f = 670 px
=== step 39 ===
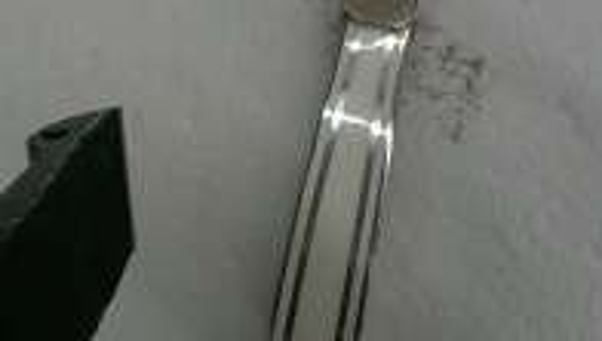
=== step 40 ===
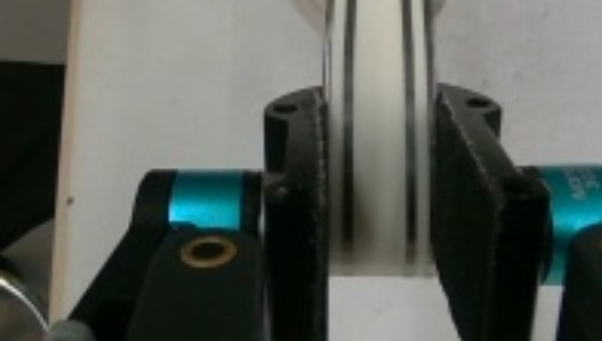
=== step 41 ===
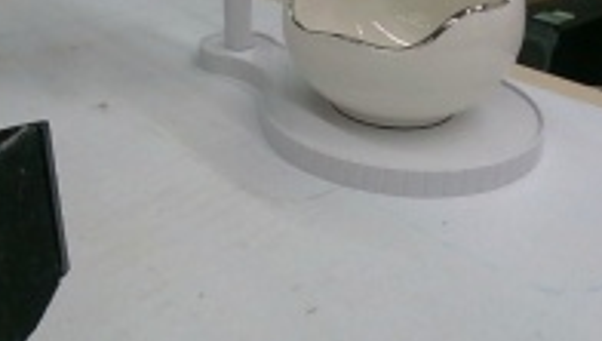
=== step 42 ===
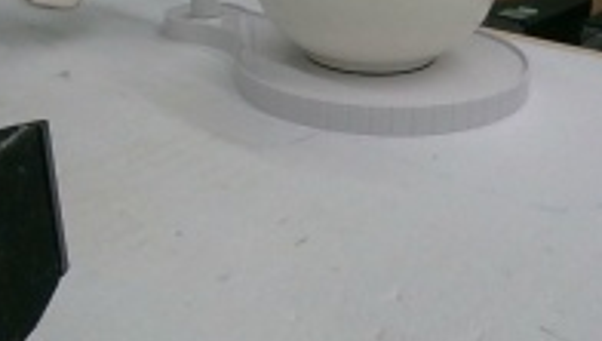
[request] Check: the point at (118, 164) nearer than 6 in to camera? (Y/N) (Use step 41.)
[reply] N
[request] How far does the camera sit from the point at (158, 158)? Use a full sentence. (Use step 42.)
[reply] Along the camera's viewing axis, the point at (158, 158) is 11.6 in out.
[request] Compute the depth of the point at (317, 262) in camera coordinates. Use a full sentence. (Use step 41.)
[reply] Along the camera's viewing axis, the point at (317, 262) is 11.3 in out.
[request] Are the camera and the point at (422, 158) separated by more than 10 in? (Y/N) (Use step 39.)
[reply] N
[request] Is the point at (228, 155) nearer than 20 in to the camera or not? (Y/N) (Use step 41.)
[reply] Y
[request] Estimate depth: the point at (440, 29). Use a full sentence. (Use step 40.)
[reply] Seen from the camera, the point at (440, 29) lies at a depth of 11.8 in.
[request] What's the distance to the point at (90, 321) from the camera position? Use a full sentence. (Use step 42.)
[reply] The distance from the camera to the point at (90, 321) comes out to 7.9 in.
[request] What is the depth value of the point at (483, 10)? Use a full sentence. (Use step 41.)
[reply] Relative to the camera, the point at (483, 10) sits at a depth of 12.3 in.
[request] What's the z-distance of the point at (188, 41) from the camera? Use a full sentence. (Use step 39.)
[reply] The camera is separated from the point at (188, 41) by 6.0 in.
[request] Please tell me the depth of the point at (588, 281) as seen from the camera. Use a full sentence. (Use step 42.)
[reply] The camera sees the point at (588, 281) at a depth of 8.5 in.
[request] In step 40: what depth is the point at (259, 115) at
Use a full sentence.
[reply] The photo places the point at (259, 115) at a depth of 11.3 in.
